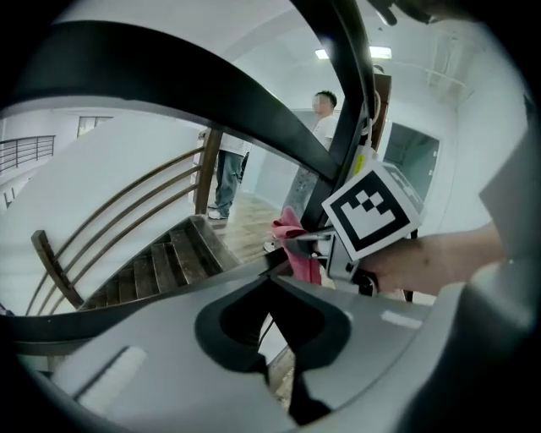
In the real scene, the spot at pixel (259, 168) and the cloth @ (303, 268) are separated by 3064 mm, point to point.
Between the spot at pixel (204, 210) and the spot at pixel (343, 140), the distance is 1439 mm.
Seen from the camera, the spot at pixel (343, 140) lies at a depth of 192 mm.
The Euclidean distance from the spot at pixel (347, 169) to the spot at pixel (284, 195) measures 2484 mm.
Between the cloth @ (303, 268) and the spot at pixel (365, 215), the one closer to the camera is the spot at pixel (365, 215).
The photo places the spot at pixel (245, 189) at a depth of 2995 mm.
Between the spot at pixel (284, 195) and the spot at pixel (204, 210), the one that lies farther from the camera is the spot at pixel (284, 195).
The spot at pixel (245, 189) and the spot at pixel (365, 215) are 3035 mm apart.
